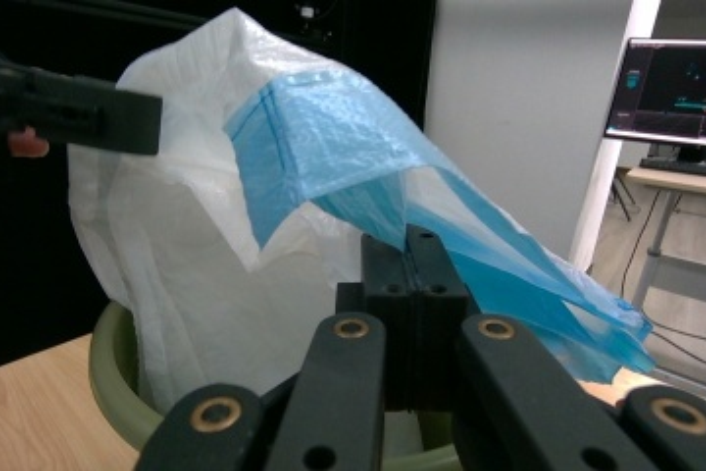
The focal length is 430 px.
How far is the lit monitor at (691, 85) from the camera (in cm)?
143.5
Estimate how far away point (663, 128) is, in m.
1.528
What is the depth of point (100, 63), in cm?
99.6
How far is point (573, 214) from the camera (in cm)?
170.9
